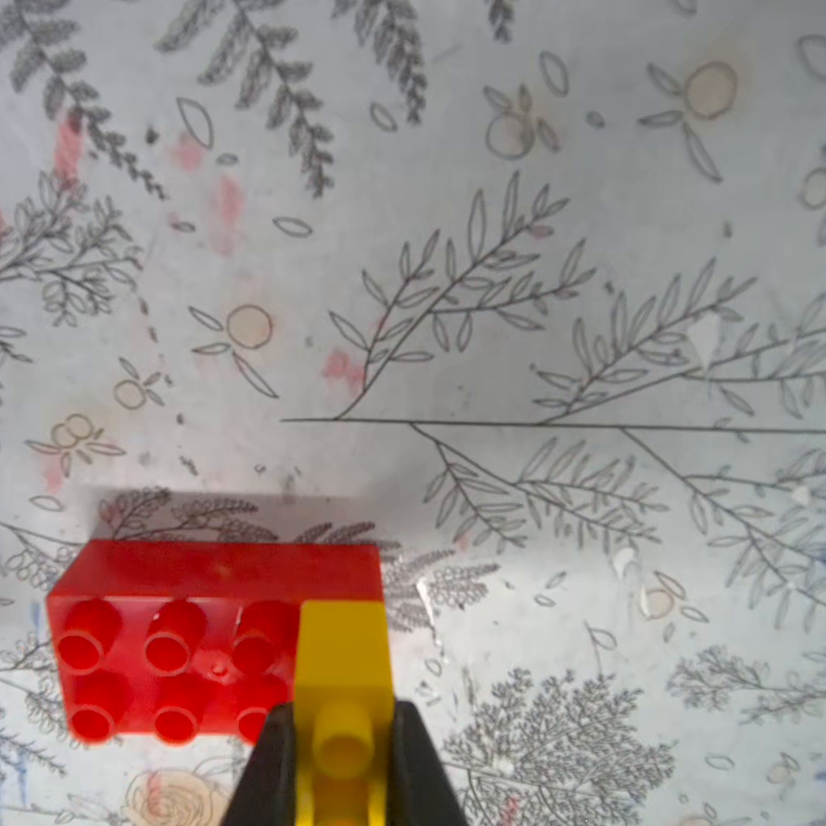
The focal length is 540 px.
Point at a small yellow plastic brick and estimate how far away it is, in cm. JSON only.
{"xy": [346, 702], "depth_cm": 8.3}
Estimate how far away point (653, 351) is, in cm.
10.5
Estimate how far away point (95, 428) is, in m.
0.110
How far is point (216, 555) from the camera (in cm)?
11.3
